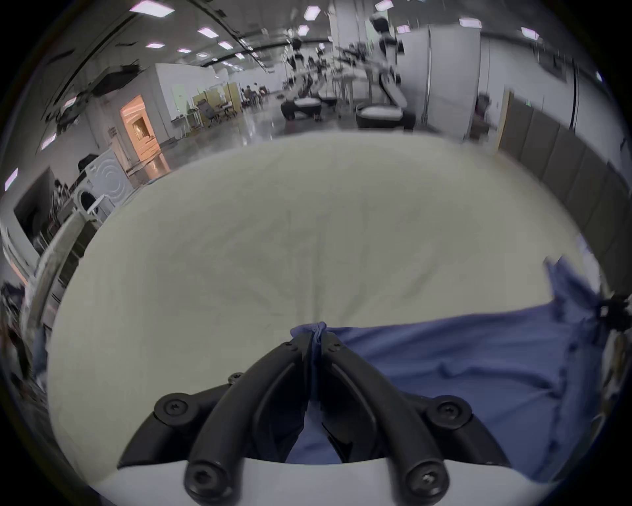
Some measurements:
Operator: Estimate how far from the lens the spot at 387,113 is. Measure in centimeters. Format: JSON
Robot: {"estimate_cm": 162.9}
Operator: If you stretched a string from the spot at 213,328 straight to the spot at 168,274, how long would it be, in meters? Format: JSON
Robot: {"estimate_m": 0.136}
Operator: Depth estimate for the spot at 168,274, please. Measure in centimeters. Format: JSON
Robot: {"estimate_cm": 22.8}
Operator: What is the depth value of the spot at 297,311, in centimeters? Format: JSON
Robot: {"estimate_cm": 18.6}
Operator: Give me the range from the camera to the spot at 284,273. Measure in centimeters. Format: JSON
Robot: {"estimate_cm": 21.7}
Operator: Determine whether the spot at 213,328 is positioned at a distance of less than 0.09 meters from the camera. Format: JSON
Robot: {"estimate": false}
